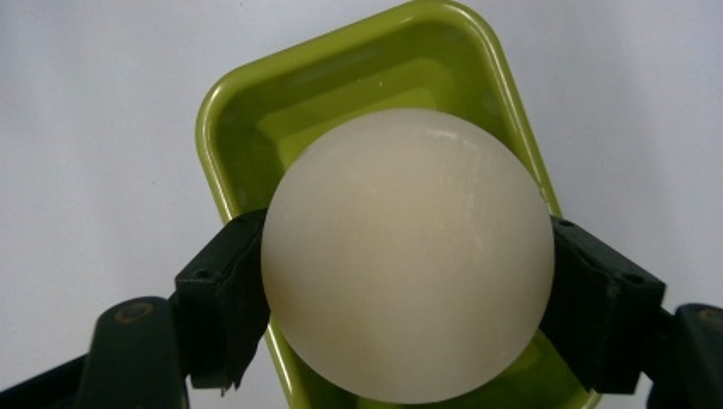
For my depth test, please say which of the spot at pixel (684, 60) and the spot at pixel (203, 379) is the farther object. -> The spot at pixel (684, 60).
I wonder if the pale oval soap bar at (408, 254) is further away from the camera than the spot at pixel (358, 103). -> No.
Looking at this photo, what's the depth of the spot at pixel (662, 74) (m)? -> 0.138 m.
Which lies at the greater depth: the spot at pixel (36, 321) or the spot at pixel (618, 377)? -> The spot at pixel (36, 321).
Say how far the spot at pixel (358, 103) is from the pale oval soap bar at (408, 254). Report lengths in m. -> 0.075 m.
